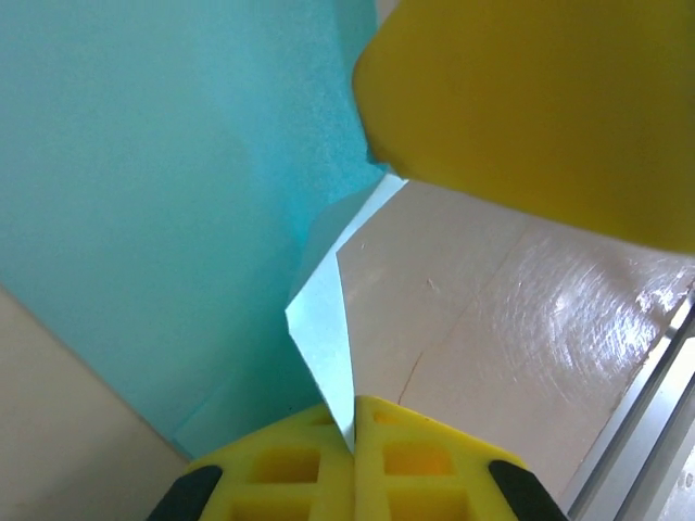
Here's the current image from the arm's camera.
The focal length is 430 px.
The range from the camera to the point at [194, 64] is 8.4 centimeters.
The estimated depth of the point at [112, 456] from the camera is 7.9 centimeters.
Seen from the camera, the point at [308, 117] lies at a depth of 9.7 centimeters.
